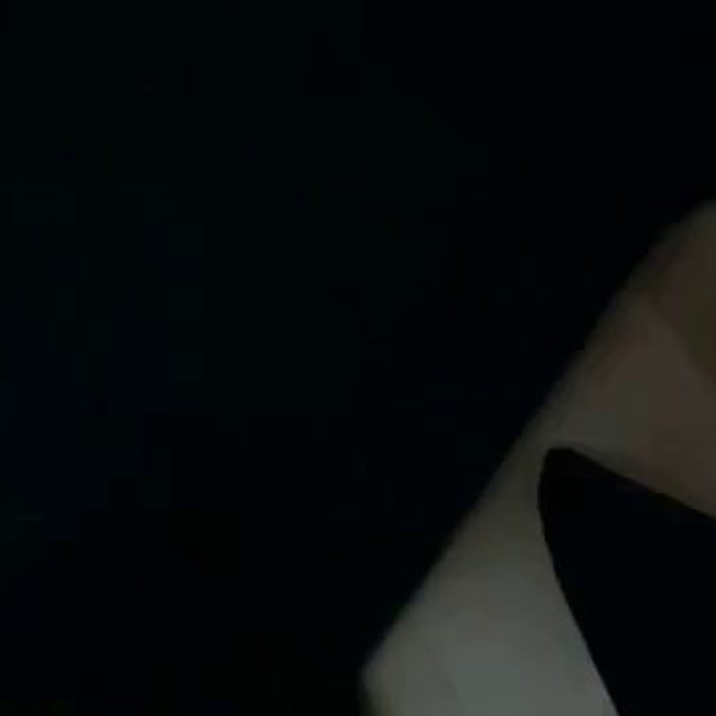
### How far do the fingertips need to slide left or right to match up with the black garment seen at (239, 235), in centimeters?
Roughly 2.4 cm left for the black garment seen at (239, 235).

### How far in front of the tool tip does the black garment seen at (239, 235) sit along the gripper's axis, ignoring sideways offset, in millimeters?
I'd say 43 mm.

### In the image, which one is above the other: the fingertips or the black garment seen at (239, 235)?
The black garment seen at (239, 235) appears above the fingertips in the image.

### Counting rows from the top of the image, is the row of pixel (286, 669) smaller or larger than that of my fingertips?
The row number is larger for pixel (286, 669).

